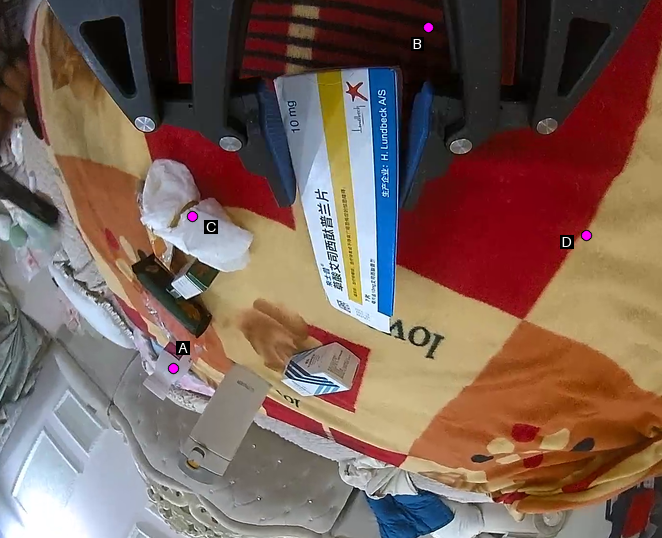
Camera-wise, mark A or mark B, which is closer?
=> Closer: mark B
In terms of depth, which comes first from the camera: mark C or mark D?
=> Mark D is nearer the lens.
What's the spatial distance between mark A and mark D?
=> Looks like 46.7 centimeters.
